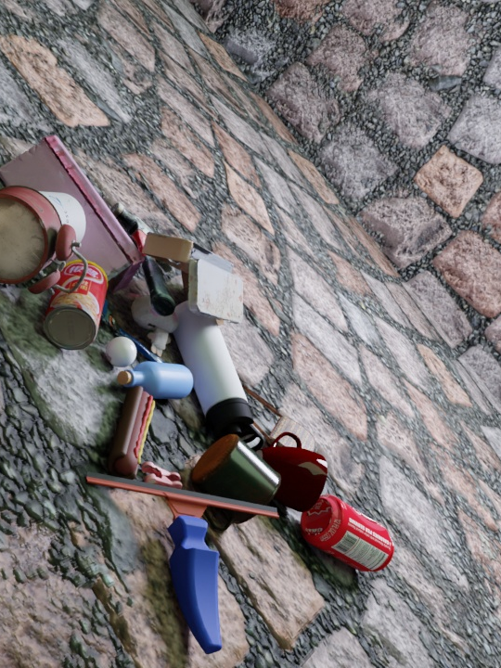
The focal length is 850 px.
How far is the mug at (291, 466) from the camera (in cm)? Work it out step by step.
Edges: (294, 433), (294, 509)
Real size ~ 10.8 cm
Size in the image = 509 - 433 = 76 px
Depth = focal length * real size / size in the image = 850 * 10.8 / 76 = 120.8 cm
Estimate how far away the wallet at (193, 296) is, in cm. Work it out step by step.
Edges: (190, 266), (220, 325)
Real size ~ 10.9 cm
Size in the image = sqrt((220 - 190)**2 + (325 - 266)**2) = 66 px
Depth = focal length * real size / size in the image = 850 * 10.9 / 66 = 140.4 cm
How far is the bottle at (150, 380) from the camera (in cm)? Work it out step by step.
Edges: (117, 376), (193, 385)
Real size ~ 10.0 cm
Size in the image = sqrt((193 - 117)**2 + (385 - 376)**2) = 77 px
Depth = focal length * real size / size in the image = 850 * 10.0 / 77 = 110.4 cm
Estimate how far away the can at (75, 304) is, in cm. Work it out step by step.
Edges: (90, 261), (63, 349)
Real size ~ 11.5 cm
Size in the image = sqrt((90 - 63)**2 + (349 - 261)**2) = 92 px
Depth = focal length * real size / size in the image = 850 * 11.5 / 92 = 106.2 cm
